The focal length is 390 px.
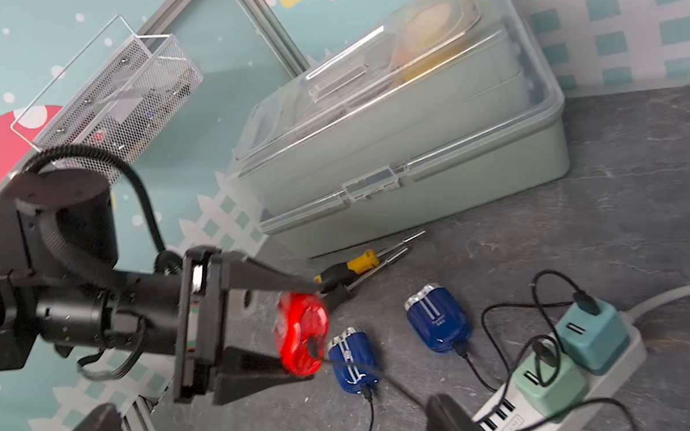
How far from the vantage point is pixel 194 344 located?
0.255 metres

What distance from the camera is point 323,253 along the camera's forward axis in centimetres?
65.8

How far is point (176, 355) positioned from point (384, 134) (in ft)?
1.156

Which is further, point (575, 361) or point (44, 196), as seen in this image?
point (575, 361)

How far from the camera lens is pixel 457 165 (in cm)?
49.6

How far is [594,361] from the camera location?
0.343 m

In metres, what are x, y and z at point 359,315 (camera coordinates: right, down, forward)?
(0.014, 0.130, 0.555)

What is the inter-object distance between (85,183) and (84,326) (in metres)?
0.096

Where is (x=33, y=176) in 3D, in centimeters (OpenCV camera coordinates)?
(-20.6, -2.4, 22.0)

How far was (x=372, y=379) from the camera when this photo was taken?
47.0 centimetres

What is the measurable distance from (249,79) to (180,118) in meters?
0.179

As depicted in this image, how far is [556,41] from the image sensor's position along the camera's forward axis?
0.598 metres

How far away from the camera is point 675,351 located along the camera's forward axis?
374 mm

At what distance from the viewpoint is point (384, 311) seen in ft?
1.773

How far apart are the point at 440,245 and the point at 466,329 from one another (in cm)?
13.2

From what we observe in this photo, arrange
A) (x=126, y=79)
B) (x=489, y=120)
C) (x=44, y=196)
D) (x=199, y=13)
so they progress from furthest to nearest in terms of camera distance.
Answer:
1. (x=199, y=13)
2. (x=126, y=79)
3. (x=489, y=120)
4. (x=44, y=196)

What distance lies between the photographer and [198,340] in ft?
0.837

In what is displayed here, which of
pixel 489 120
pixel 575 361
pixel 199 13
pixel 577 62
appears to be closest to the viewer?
pixel 575 361

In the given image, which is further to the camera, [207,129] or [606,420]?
[207,129]

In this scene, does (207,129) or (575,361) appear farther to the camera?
(207,129)

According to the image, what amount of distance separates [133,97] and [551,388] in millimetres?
572

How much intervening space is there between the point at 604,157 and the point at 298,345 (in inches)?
17.04

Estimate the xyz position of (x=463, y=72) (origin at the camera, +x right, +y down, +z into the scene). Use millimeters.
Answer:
(119, -141, 444)
